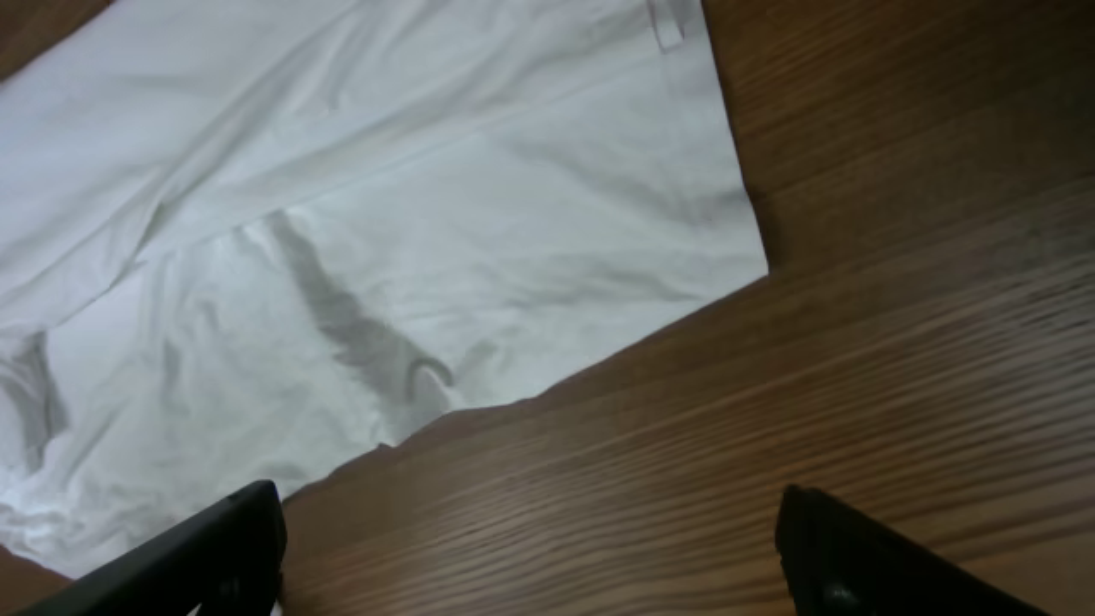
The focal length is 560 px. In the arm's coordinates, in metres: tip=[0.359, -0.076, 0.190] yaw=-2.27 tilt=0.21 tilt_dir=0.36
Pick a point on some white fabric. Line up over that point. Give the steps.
White fabric: at (366, 206)
Spot straight below the gripper: (615, 249)
Error right in the picture ≈ -0.135 m
Error up in the picture ≈ 0.018 m
Picture right, in the arm's axes = (cos(yaw), sin(yaw)) = (cos(-2.27), sin(-2.27)) = (-0.644, -0.765)
Picture up, in the arm's axes = (-sin(yaw), cos(yaw)) = (0.765, -0.644)
Move = error right × picture right + error up × picture up = -0.135 × (-0.644, -0.765) + 0.018 × (0.765, -0.644) = (0.101, 0.092) m
New position = tip + move = (0.359, -0.076) + (0.101, 0.092) = (0.460, 0.016) m
Length of the move = √(0.101² + 0.092²) = 0.137 m
Already lined up (within 0.02 m)? 0.137 ≥ 0.02, so no
